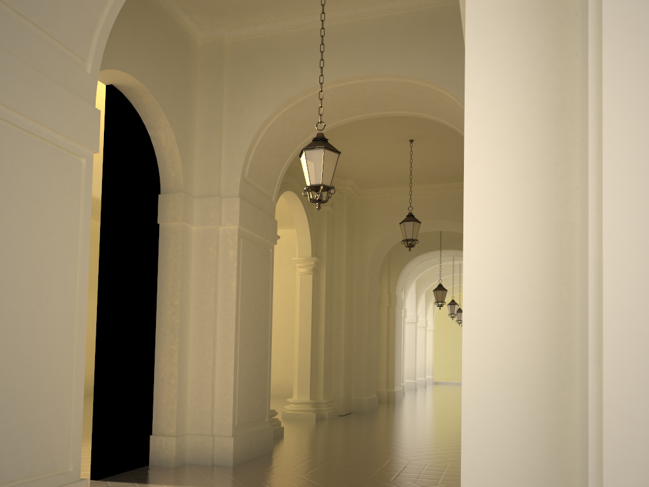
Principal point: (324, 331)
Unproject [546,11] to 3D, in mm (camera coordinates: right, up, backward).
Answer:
(1136, 1641, -2839)

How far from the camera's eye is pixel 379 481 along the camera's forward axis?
24.1 feet

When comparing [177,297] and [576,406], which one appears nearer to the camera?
[576,406]

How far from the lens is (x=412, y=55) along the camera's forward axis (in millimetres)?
7658

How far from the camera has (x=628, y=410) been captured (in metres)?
2.28

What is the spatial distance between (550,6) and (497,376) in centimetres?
191

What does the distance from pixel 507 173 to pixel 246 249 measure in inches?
244

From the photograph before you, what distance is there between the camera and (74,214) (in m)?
5.16

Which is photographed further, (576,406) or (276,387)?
(276,387)

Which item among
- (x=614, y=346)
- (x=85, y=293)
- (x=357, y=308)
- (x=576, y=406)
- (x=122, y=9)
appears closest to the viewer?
(x=614, y=346)

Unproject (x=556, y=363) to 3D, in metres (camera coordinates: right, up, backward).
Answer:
(1.15, -0.16, -2.74)

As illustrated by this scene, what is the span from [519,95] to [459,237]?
17841 millimetres

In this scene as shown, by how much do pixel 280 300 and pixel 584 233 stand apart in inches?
782

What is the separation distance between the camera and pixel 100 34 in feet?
17.5

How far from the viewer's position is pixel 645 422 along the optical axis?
7.42 feet

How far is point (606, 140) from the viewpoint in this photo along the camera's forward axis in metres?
2.36

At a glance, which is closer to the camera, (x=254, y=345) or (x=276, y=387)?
(x=254, y=345)

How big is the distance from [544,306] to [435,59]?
19.7 ft

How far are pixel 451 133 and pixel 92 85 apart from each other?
8.72 m

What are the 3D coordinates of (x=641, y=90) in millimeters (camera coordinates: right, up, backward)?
(1327, 1010, -2327)

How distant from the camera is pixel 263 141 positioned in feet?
28.2

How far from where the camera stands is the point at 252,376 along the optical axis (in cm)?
887

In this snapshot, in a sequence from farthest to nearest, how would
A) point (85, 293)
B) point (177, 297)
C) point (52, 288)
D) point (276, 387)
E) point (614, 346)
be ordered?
1. point (276, 387)
2. point (177, 297)
3. point (85, 293)
4. point (52, 288)
5. point (614, 346)
